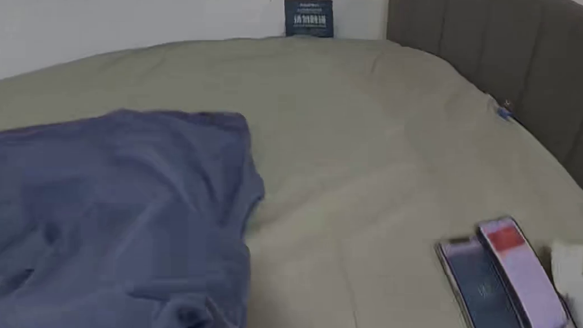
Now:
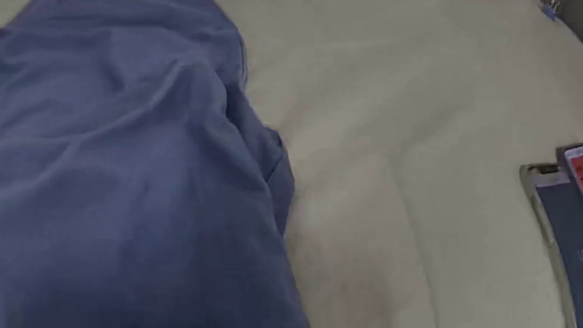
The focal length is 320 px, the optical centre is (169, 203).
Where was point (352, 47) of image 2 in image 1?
[326, 173]
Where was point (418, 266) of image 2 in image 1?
[349, 295]
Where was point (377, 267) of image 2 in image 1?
[325, 295]
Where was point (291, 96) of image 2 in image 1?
[284, 206]
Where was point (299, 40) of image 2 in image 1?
[293, 169]
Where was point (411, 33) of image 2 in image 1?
[370, 157]
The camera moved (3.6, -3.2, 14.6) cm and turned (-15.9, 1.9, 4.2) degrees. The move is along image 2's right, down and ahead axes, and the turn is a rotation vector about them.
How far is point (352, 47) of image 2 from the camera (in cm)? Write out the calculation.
Match in image 1: (326, 173)
Lens distortion: too large to triangulate
Depth ≈ 20.0 cm
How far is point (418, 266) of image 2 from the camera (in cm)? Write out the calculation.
Match in image 1: (349, 295)
Lens distortion: too large to triangulate
Depth ≈ 12.2 cm
